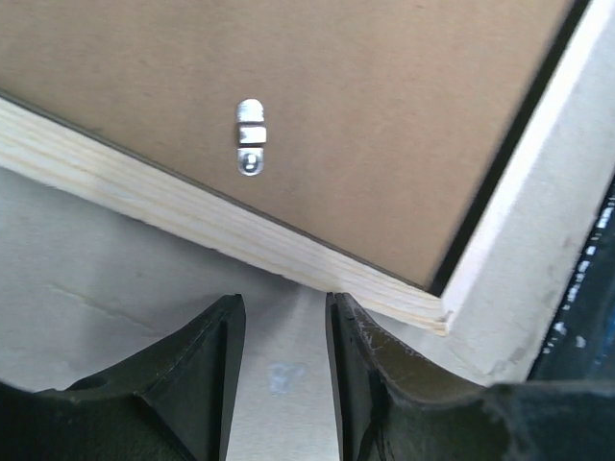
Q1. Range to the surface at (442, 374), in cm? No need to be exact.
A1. About 8 cm from the camera.

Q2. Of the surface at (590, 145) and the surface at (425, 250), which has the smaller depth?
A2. I'd say the surface at (425, 250).

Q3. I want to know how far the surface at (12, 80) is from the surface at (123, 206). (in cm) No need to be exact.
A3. About 4 cm apart.

